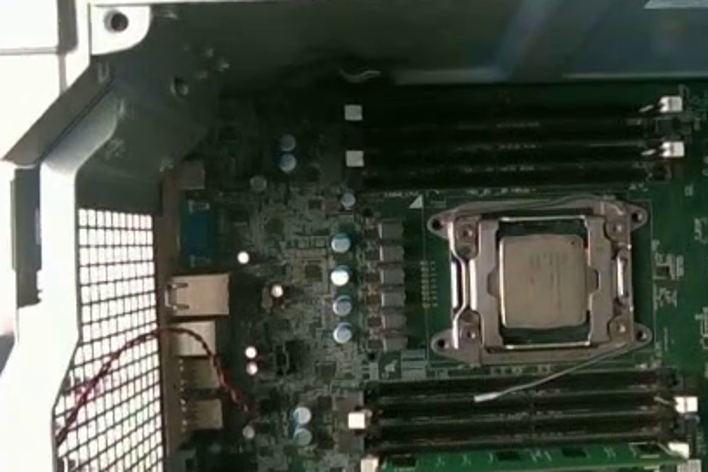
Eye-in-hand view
Question: How far off is the cpu cover from whoever took this picture?
A. 0.564 m B. 0.318 m
Answer: B. 0.318 m

Question: check: width of the cpu cover < 0.033 m?
A. Yes B. No
Answer: B. No

Question: How far is the motherboard from me, looking through this camera?
A. 0.325 m B. 0.154 m
Answer: A. 0.325 m

